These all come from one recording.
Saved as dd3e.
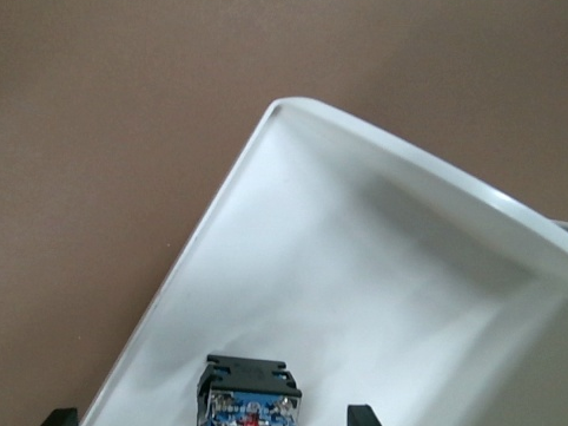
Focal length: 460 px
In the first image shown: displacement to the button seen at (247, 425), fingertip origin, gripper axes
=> right by 1.2cm, down by 0.1cm, back by 0.7cm
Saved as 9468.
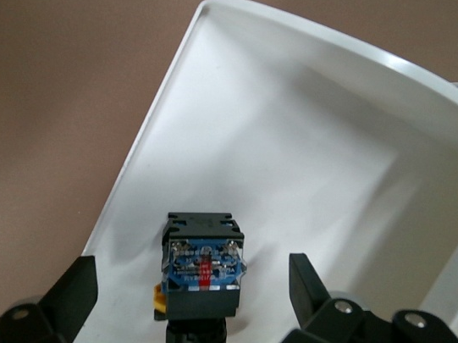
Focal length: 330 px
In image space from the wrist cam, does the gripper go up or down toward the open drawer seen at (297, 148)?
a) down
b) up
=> b)
